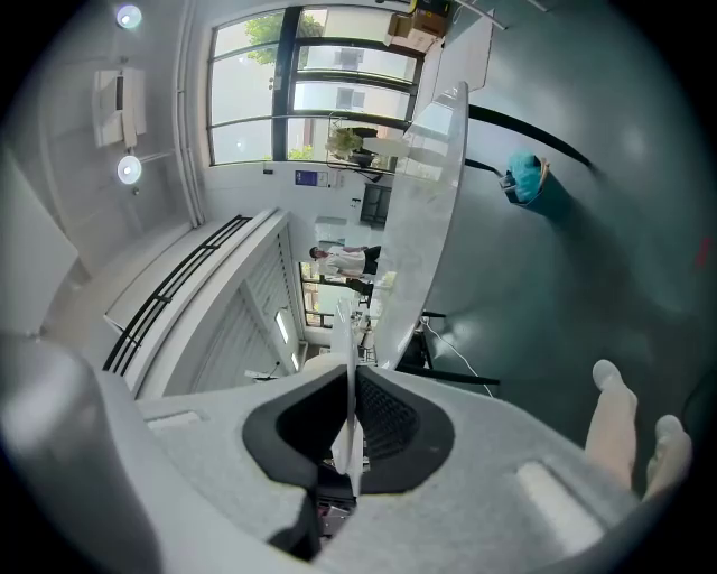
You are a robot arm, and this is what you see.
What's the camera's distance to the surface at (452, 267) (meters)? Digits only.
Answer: 1.37
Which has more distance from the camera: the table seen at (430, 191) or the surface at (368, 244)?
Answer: surface at (368, 244)
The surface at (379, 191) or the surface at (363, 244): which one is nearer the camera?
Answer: surface at (379, 191)
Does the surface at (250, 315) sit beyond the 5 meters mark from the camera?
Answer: no
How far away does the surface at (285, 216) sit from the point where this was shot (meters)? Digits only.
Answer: 3.42
